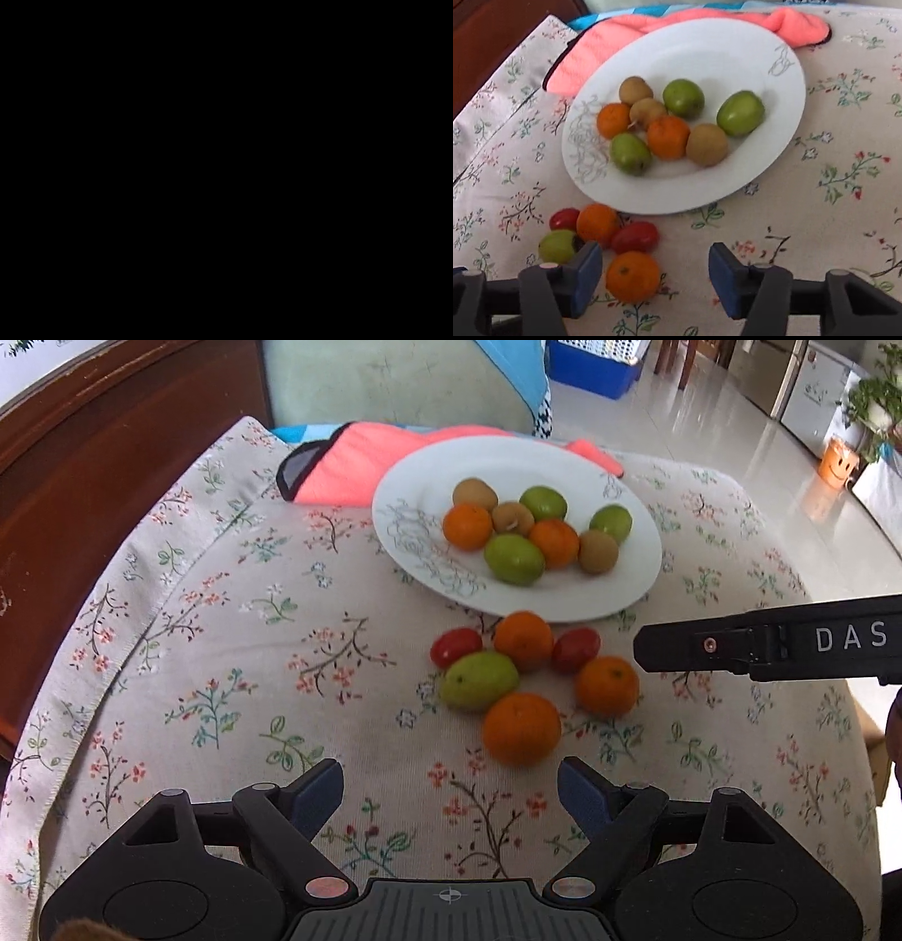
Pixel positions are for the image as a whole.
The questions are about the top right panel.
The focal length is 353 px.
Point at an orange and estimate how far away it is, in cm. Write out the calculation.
Location: (633, 275)
Edge pixels: (633, 250), (633, 304)
Size in the image = 304 − 250 = 54 px
Physical size ≈ 3.1 cm
Distance from the camera = focal length × physical size ÷ size in the image = 353 × 3.1 ÷ 54 = 20.3 cm
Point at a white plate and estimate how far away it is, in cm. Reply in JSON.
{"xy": [776, 76], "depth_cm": 24.9}
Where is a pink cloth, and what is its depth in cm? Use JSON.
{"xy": [611, 39], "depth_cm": 36.2}
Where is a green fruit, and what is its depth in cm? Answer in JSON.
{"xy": [557, 247], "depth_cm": 22.4}
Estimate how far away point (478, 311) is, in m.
0.067
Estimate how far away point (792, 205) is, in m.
0.202
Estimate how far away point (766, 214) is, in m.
0.205
